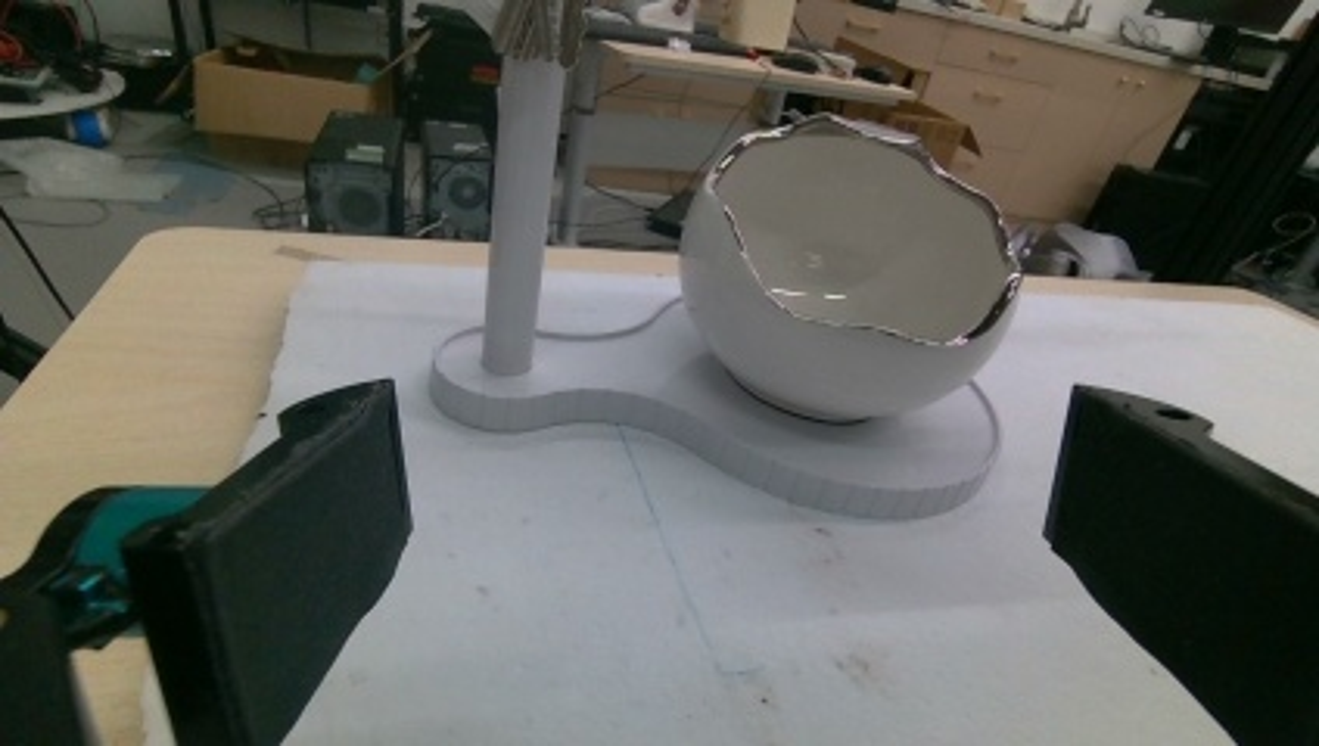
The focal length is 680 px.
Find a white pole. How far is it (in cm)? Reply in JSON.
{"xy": [533, 76], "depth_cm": 21.6}
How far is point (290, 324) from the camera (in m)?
0.300
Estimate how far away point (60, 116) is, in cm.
202.9
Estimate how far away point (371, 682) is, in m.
0.172
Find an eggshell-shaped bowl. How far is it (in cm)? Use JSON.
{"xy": [853, 271], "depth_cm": 32.6}
